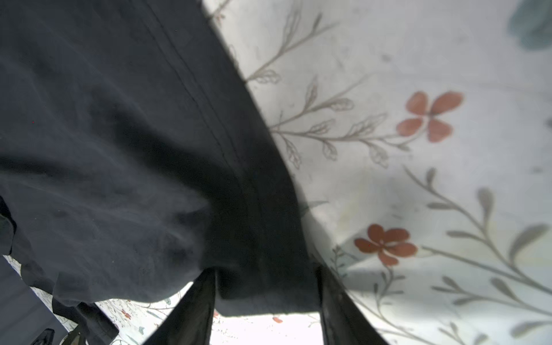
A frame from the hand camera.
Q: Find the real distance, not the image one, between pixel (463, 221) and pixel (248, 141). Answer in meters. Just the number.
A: 0.077
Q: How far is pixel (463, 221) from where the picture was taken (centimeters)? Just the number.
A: 6.2
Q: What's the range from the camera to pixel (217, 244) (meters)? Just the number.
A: 0.098
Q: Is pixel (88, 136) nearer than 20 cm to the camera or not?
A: yes
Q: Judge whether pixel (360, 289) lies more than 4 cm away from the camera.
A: yes
